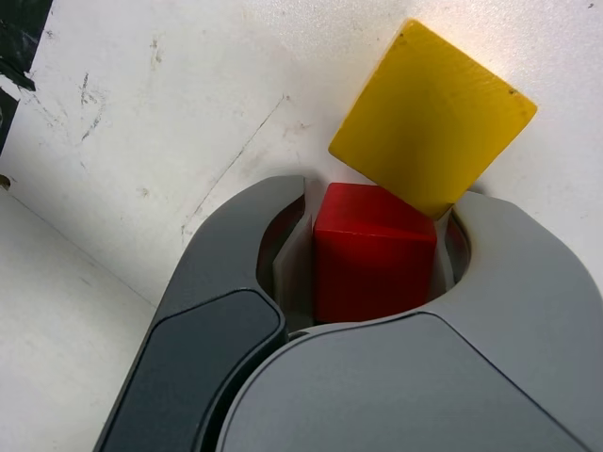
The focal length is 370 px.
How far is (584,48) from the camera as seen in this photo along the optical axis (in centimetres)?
11.0

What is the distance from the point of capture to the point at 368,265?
4.42 inches

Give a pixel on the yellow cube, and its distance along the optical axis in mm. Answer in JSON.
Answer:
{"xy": [431, 119], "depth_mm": 97}

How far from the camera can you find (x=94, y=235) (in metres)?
0.194

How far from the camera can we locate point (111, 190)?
0.578 feet

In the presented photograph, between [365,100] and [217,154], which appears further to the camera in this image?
[217,154]

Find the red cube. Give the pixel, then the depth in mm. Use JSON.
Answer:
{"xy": [374, 250], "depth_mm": 110}

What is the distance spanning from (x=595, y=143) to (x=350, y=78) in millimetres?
85

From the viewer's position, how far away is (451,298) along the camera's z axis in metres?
0.068

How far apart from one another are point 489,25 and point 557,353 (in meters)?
0.100

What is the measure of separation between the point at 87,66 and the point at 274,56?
78mm

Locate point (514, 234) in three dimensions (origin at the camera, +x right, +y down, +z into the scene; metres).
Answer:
(0.049, 0.002, 0.083)

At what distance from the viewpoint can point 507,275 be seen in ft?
0.235

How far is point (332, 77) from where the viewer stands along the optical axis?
0.130 metres

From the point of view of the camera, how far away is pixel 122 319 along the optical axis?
22.6cm

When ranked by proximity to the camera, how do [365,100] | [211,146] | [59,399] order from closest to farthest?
[365,100] < [211,146] < [59,399]

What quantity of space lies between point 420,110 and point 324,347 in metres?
0.068

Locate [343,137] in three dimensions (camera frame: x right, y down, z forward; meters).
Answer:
(0.013, -0.025, 0.105)

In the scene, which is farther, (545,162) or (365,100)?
(545,162)
